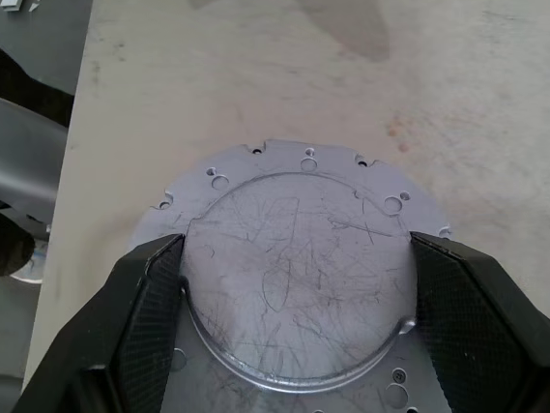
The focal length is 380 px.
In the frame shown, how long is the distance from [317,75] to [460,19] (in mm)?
78

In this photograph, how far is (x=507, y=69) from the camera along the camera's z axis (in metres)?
0.178

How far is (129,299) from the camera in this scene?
67 millimetres

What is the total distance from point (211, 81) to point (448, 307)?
0.459ft

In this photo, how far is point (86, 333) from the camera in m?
0.060

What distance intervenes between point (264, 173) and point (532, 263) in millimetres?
103

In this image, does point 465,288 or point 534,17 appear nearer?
point 465,288

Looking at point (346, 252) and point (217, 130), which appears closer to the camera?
point (346, 252)

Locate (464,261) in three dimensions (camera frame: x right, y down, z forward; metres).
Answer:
(0.039, 0.011, 0.079)

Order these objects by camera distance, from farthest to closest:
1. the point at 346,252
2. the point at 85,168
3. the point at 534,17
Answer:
the point at 534,17, the point at 85,168, the point at 346,252

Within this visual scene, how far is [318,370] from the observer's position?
8.4 centimetres

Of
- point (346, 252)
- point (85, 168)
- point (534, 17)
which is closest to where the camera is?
point (346, 252)

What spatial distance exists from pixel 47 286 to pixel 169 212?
0.060 m

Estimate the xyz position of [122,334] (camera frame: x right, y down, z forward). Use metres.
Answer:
(-0.025, 0.021, 0.060)

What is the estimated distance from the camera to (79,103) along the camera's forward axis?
16.5 centimetres

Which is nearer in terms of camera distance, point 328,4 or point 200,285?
point 200,285

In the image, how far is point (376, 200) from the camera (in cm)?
10.9

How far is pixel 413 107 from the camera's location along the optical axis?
0.170 m

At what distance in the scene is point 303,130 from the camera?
168 millimetres

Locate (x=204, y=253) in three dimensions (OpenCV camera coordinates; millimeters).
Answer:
(-18, 12, 98)

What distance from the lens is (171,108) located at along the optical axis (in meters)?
0.167

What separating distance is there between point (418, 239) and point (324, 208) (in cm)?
2.5

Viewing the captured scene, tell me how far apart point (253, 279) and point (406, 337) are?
0.039 meters
